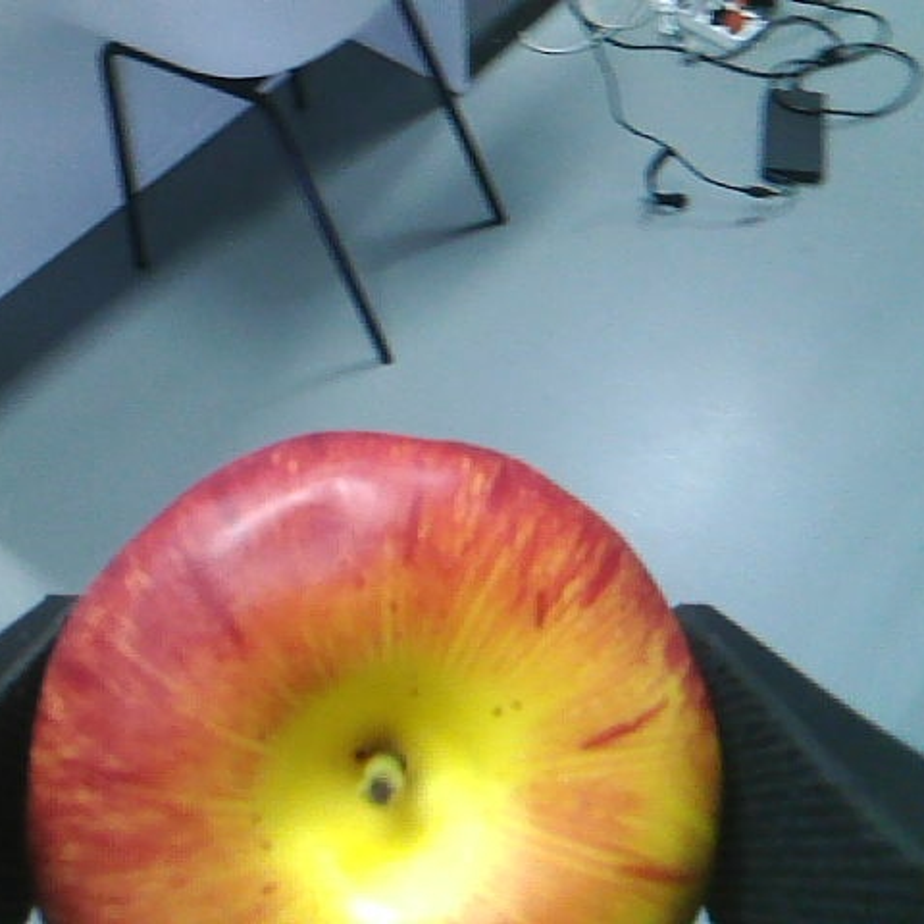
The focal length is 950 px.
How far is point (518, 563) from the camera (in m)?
0.100
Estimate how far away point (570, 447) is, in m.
1.419
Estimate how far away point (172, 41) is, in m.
1.147
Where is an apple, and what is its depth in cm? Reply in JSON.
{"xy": [376, 684], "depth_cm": 9.8}
